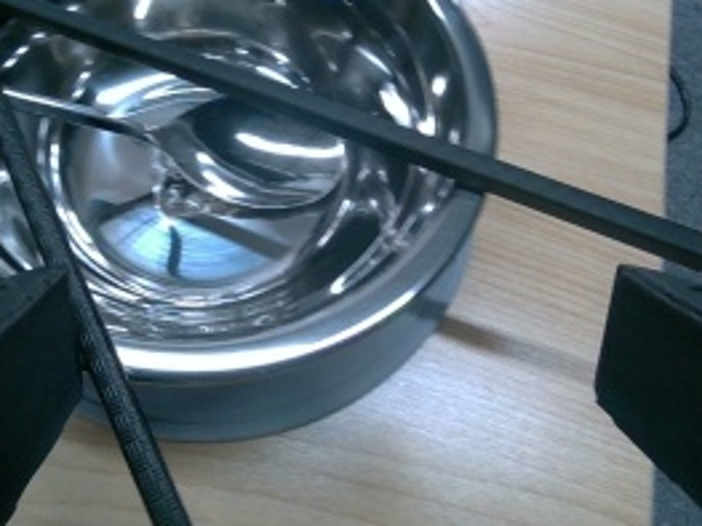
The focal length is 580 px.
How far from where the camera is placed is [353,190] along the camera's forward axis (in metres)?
0.162

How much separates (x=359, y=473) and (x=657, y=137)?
0.509 feet

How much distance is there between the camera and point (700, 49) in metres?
1.180

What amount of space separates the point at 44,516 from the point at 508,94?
0.620 feet

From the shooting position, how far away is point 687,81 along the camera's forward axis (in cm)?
114.2

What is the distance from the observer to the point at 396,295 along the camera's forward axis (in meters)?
0.115

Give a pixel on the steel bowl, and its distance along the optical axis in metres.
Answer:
[188,188], 0.159 metres

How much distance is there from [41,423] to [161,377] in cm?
3.1

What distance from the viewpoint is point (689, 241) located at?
4.42 inches

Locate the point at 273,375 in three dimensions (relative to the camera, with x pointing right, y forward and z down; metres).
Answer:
(-0.015, 0.107, 0.021)

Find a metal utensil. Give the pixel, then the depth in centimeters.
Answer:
[252,164], 15.7 centimeters

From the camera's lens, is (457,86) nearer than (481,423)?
Yes

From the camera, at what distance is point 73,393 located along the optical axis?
0.081 m

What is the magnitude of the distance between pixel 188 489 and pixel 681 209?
1075 millimetres

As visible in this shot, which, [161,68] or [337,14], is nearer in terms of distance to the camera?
[161,68]

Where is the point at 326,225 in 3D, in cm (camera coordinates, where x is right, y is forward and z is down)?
(-0.7, 16.1, -1.0)

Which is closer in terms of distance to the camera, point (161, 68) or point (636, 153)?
point (161, 68)

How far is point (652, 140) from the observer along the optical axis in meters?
0.211

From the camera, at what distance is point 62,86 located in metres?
0.152
